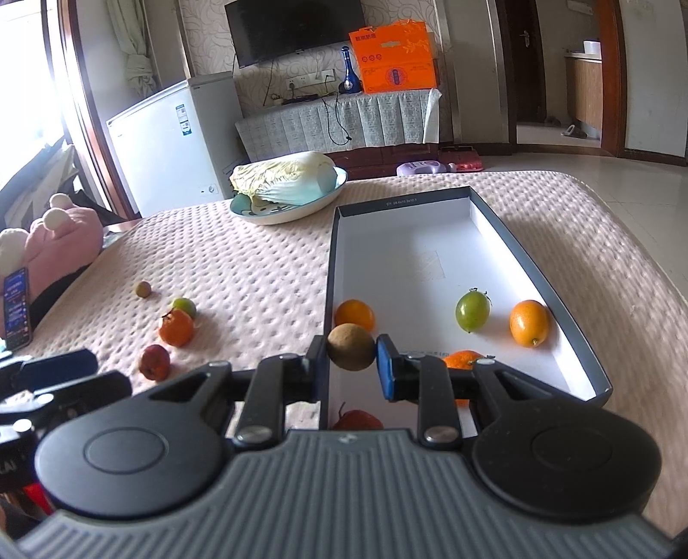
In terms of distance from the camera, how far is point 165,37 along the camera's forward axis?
1736mm

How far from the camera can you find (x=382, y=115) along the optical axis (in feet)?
5.23

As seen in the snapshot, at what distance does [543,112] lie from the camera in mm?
2615

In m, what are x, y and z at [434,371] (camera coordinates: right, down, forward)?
(0.024, 0.031, 0.085)

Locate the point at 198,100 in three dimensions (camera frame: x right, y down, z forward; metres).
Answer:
(-0.880, -0.948, 1.528)

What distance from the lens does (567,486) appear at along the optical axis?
0.112ft

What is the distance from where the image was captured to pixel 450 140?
1.95 metres

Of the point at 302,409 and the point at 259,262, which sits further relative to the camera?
the point at 259,262

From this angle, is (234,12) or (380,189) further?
(234,12)

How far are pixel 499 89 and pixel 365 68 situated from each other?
914 millimetres

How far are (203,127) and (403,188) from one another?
160.1cm

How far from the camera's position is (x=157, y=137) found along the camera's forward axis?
1.63 m

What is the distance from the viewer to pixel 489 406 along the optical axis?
6.8cm

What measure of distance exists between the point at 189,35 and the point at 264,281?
2.53 meters

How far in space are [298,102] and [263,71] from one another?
0.43 metres

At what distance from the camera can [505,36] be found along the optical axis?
57.33 inches

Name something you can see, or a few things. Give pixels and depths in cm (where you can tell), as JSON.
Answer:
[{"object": "brown kiwi", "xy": [350, 346], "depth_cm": 12.7}, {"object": "orange", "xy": [354, 315]}, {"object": "grey box", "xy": [459, 251], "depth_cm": 33.3}]
